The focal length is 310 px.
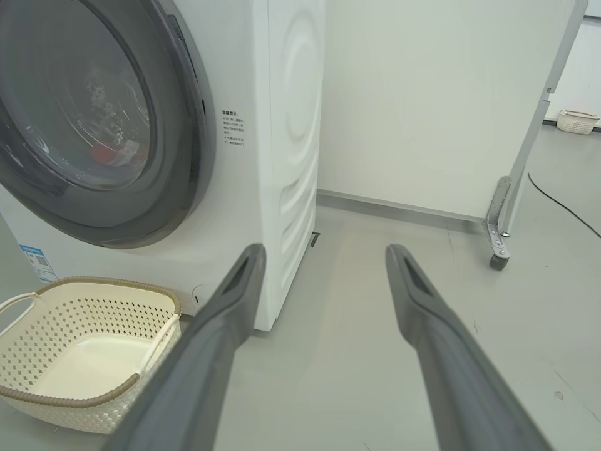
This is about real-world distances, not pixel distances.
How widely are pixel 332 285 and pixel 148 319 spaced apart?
1.409 ft

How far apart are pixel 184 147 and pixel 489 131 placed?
82.9 cm

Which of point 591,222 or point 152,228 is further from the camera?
point 591,222

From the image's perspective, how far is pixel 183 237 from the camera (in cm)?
54.3

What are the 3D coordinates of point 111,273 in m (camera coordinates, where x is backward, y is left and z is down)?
(-0.644, 0.390, 0.099)

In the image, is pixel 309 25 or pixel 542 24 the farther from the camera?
pixel 542 24

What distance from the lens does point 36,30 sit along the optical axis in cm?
44.6

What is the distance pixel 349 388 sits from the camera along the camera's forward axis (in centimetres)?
56.7

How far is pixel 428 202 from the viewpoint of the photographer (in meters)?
1.013

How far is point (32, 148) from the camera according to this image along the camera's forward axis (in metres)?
0.528

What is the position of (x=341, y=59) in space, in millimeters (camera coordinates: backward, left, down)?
(-852, -115, -468)

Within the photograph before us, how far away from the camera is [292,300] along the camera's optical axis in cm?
75.5

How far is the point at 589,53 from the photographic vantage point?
7.156 ft

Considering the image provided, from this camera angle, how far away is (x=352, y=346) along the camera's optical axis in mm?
650

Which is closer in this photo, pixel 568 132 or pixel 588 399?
pixel 588 399

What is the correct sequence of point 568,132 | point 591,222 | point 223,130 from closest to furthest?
point 223,130
point 591,222
point 568,132

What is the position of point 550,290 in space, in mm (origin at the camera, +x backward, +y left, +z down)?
(-811, -694, 182)

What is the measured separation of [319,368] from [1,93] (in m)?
0.728

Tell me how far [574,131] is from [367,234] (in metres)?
2.454

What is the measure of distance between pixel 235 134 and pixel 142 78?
0.131 m

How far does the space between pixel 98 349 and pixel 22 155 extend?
1.260ft

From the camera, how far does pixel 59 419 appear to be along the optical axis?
0.431 meters

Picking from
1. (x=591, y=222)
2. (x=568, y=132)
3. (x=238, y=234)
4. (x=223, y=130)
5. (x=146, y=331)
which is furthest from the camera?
(x=568, y=132)
